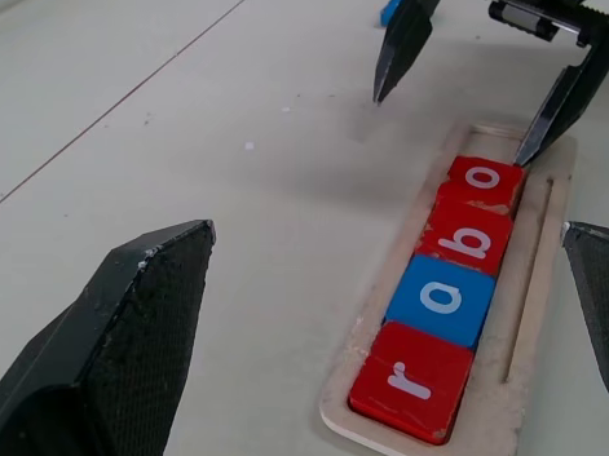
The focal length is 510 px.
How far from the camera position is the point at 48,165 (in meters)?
0.258

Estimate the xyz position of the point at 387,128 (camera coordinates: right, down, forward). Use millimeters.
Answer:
(41, -50, 248)

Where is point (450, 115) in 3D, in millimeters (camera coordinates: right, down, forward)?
(73, -57, 250)

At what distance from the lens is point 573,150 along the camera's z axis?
22.1cm

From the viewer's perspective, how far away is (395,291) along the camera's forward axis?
18.0cm

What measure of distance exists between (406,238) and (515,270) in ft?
0.138

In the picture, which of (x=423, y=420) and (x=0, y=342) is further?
(x=0, y=342)

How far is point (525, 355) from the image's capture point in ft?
0.516

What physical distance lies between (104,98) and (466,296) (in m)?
0.234

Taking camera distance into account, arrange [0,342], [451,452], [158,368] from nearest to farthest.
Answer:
[158,368], [451,452], [0,342]

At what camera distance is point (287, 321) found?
0.187 meters

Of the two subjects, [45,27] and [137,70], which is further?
[45,27]

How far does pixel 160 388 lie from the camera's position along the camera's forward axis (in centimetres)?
7.7

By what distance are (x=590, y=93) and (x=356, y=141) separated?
105 millimetres

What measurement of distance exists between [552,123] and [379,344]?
12.5cm

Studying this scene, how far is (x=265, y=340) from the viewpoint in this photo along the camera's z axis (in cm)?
18.2

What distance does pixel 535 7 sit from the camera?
0.699 feet

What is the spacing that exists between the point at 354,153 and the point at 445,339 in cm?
10.7

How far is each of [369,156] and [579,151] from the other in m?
0.097

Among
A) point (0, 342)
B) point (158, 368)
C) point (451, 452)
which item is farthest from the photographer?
point (0, 342)

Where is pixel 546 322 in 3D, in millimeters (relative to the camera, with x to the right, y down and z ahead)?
(81, 32, 167)

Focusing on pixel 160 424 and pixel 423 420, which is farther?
pixel 423 420

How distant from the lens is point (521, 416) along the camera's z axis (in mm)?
144
